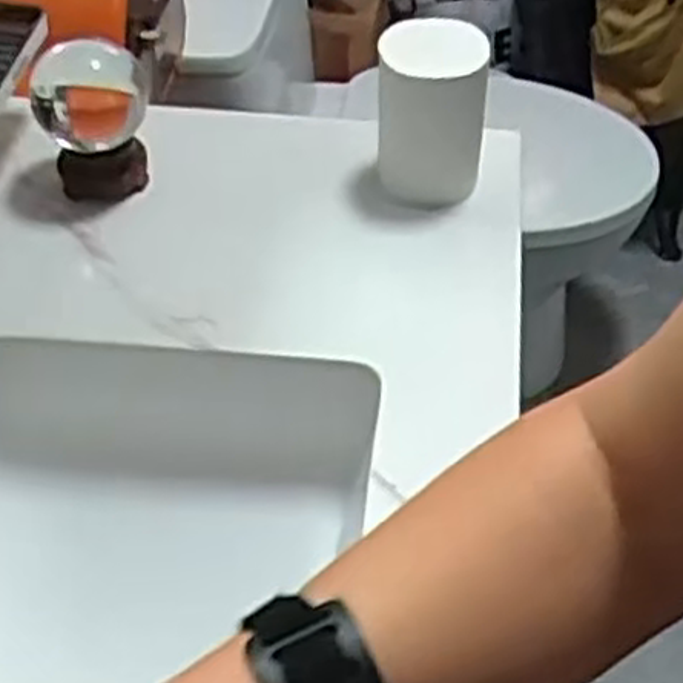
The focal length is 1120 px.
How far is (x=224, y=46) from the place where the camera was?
4.873ft

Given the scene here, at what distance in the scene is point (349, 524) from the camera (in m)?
0.839

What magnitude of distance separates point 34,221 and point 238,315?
192mm

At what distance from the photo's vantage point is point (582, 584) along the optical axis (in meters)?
0.386

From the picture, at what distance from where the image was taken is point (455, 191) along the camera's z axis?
895 millimetres

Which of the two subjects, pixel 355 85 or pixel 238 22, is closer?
pixel 238 22

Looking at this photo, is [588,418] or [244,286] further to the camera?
[244,286]

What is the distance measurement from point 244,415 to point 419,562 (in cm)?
46.0

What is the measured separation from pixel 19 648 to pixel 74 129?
1.202 feet

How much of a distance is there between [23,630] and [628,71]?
4.036 feet

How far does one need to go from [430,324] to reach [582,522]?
0.438m

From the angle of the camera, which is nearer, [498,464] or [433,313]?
[498,464]

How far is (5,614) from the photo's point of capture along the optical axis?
80.7 cm

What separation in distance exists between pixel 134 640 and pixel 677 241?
55.26 inches

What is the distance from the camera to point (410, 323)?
81.7cm

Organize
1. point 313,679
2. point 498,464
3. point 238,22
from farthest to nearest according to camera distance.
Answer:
1. point 238,22
2. point 498,464
3. point 313,679

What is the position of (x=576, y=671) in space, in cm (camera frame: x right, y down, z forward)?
(8.3, 11.6, 40.2)

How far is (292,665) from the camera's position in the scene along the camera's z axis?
36.5cm

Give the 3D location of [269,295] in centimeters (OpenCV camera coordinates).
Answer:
(-5.3, -3.4, 83.6)

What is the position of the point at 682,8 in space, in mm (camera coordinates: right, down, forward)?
(490, -479, 1559)

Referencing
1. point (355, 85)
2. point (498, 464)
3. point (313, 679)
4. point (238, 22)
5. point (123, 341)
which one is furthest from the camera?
point (355, 85)

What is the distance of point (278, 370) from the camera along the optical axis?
803 millimetres

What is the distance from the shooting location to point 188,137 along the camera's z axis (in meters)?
0.933
